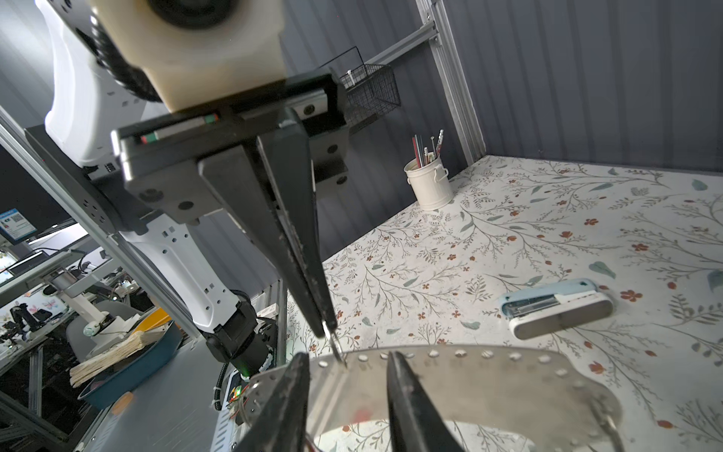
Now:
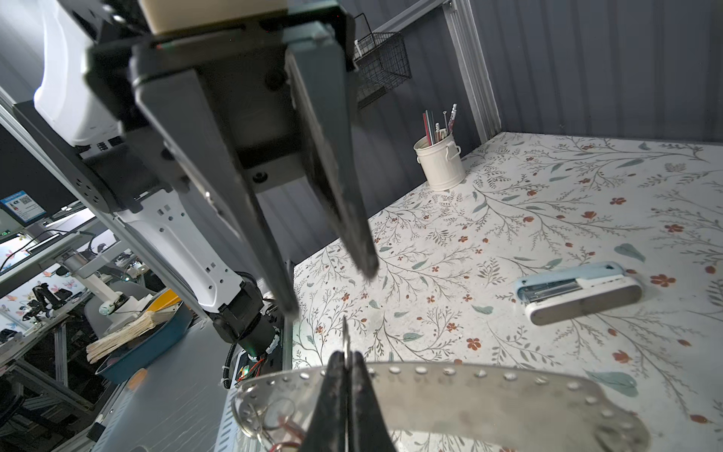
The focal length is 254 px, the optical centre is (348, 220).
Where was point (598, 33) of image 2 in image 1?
[567, 71]
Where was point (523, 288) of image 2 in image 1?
[507, 304]
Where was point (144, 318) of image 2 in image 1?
[132, 339]
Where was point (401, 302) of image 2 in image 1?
[393, 319]
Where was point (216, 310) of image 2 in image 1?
[211, 330]
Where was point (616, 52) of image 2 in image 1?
[584, 88]
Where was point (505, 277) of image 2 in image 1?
[490, 294]
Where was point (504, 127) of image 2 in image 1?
[488, 150]
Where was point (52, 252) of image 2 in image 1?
[41, 271]
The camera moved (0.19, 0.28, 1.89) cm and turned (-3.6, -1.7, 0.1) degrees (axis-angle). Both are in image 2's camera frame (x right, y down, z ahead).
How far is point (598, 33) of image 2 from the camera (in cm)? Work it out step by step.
Match in image 1: (567, 71)
Lens distortion: small, but non-square pixels can throw off triangulation
Depth ~ 44.1 cm
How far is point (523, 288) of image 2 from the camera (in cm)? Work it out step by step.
Match in image 1: (507, 304)
Lens distortion: small
Corrected for the turn = (507, 304) rotated by (3.6, 1.7, -0.1) degrees = (515, 288)
Shift in x = 515 - 523 = -8 px, too small to triangulate
Depth ~ 31.0 cm
